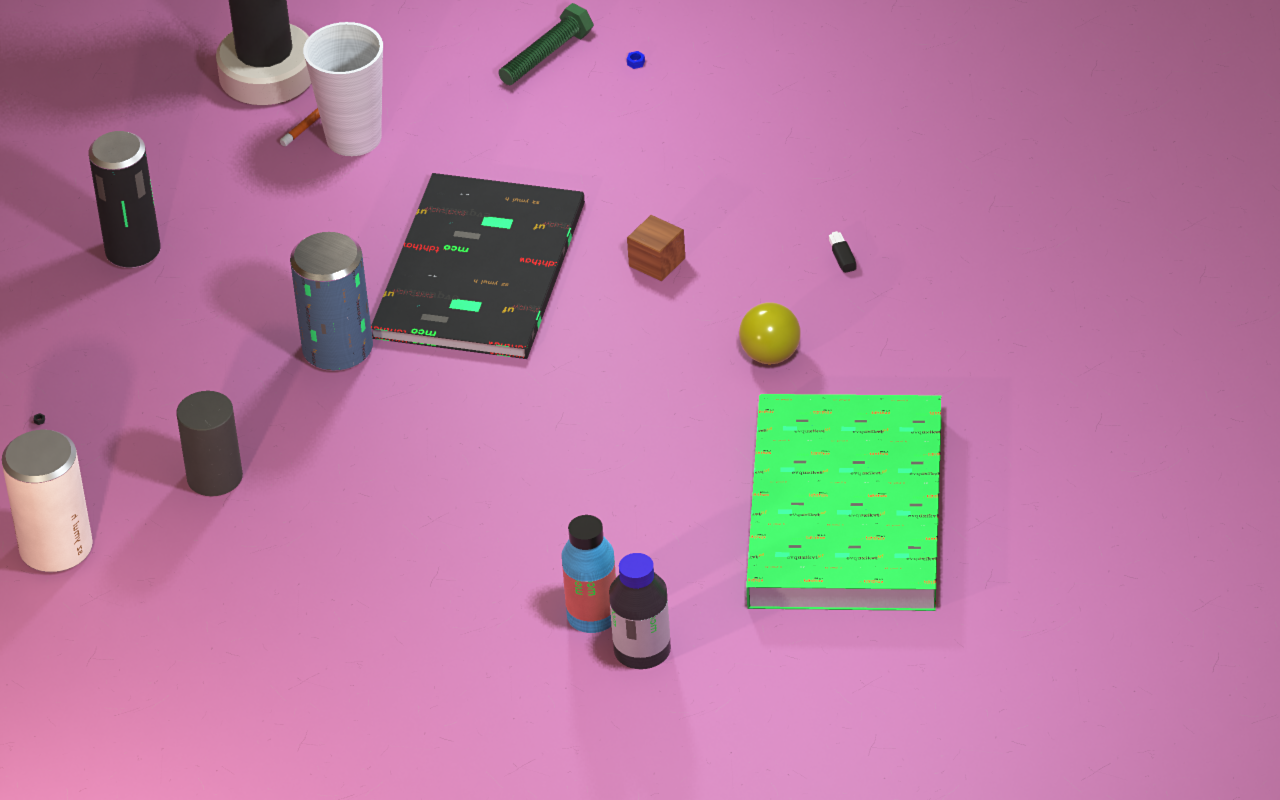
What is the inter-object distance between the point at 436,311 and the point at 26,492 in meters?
0.47

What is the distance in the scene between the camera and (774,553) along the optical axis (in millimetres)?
4523

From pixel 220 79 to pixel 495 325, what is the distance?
46.0cm

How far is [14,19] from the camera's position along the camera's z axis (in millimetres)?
5146

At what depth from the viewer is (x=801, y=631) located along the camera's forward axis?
449.3 cm

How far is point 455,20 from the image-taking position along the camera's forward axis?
5110 mm

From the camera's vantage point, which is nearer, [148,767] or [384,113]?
[148,767]

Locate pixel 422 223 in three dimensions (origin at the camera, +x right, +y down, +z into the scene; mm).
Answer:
(-206, -168, 4877)

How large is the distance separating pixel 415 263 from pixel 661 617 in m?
0.56

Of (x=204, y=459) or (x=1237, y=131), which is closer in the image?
(x=204, y=459)

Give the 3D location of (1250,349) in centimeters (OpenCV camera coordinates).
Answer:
(56.1, -4.6, 471.7)

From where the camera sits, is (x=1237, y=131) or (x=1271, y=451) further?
(x=1237, y=131)

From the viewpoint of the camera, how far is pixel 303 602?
4.55m

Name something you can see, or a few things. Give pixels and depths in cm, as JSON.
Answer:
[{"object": "cup", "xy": [347, 85], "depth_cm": 489.6}, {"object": "book", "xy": [845, 503], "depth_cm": 456.3}]

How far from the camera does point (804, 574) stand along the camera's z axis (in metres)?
4.50

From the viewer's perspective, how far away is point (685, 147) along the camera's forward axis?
4.96m

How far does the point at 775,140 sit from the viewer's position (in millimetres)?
4957

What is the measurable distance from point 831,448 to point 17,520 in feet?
2.39
